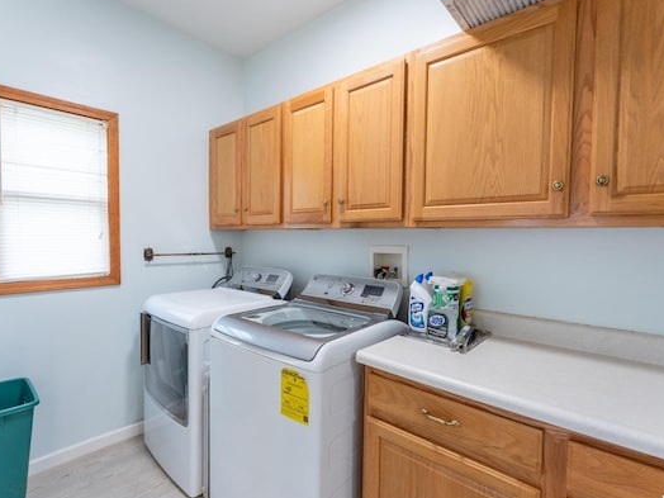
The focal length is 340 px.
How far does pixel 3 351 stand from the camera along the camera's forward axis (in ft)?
5.69

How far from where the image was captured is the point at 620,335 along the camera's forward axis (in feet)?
3.95

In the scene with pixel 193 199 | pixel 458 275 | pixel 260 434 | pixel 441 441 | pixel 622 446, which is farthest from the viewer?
pixel 193 199

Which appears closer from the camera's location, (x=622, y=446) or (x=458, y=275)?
(x=622, y=446)

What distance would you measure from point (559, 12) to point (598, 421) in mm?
1159

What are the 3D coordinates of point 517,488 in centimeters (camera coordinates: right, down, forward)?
(49, 63, 90)

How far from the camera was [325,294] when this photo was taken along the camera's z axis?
1.91m

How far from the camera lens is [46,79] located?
1832 millimetres

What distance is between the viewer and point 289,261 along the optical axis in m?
2.42

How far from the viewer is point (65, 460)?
6.34 feet

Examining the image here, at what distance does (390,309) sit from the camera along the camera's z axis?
1.61 meters

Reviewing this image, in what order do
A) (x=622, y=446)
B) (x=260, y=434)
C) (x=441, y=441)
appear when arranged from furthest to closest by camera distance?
1. (x=260, y=434)
2. (x=441, y=441)
3. (x=622, y=446)

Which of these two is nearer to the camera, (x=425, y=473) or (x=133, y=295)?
(x=425, y=473)

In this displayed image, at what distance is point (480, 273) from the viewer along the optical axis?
61.1 inches

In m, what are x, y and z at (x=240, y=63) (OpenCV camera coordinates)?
(-0.72, -1.46, 2.72)

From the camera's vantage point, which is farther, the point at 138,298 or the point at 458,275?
the point at 138,298

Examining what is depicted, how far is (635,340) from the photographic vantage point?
3.85ft

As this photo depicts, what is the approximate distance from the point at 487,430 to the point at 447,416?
113 mm

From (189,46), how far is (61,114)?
979mm

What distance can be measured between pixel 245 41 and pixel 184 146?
2.90ft

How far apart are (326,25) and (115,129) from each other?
1439 mm

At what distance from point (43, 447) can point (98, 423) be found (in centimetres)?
26

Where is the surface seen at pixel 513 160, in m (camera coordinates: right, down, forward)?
(0.61, -0.30, 1.15)
